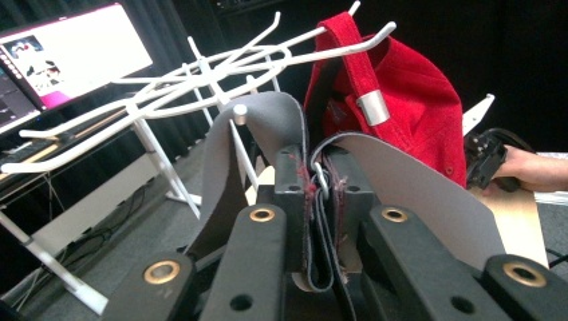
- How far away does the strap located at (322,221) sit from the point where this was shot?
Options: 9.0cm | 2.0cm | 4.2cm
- 9.0cm
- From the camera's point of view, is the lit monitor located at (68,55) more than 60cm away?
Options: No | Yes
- Yes
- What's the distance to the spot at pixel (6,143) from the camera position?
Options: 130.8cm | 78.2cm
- 130.8cm
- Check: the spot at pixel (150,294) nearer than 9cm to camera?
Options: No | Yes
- Yes
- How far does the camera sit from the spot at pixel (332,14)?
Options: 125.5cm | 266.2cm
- 125.5cm
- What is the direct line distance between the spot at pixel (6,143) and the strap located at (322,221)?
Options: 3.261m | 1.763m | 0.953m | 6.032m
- 1.763m
